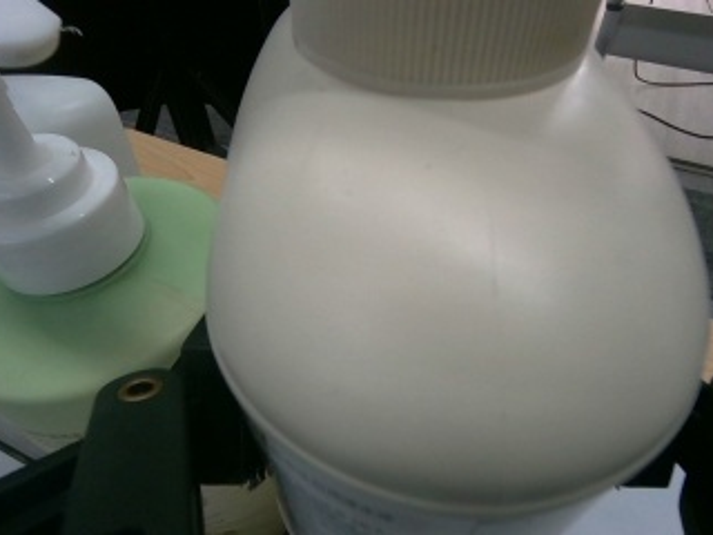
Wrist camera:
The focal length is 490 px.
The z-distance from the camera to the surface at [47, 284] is 11.5 cm.
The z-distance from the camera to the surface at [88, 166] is 11.6 cm.
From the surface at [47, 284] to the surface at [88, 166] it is 2.9 cm.
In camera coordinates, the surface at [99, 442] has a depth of 6.1 cm.
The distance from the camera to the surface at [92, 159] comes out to 11.9 cm.
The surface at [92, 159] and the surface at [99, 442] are 8.2 cm apart.
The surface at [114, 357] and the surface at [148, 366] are 0.8 cm apart.
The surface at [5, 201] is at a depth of 10.4 cm.
